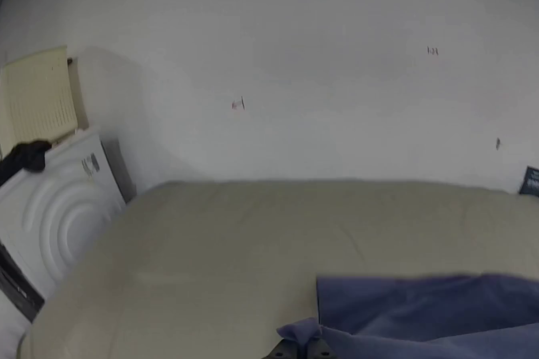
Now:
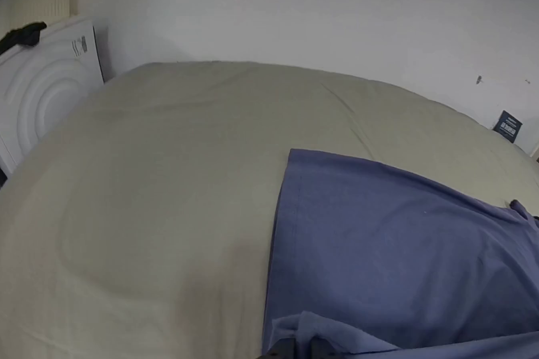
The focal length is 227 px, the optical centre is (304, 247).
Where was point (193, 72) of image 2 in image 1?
[201, 207]
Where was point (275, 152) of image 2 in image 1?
out of view
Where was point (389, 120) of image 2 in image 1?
[406, 262]
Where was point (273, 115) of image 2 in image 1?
[276, 296]
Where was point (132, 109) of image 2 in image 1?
[142, 271]
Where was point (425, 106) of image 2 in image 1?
[447, 206]
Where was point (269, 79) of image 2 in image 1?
[275, 219]
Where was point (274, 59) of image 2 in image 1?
[284, 172]
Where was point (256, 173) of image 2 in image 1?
out of view
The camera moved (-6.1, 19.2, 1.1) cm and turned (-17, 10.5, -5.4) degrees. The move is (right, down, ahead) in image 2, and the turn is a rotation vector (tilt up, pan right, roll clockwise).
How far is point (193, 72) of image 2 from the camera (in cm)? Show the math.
Match in image 1: (201, 207)
Lens distortion: too large to triangulate
Depth: about 46.9 cm
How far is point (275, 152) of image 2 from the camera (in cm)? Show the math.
Match in image 1: out of view, so can't triangulate
Depth: about 28.3 cm
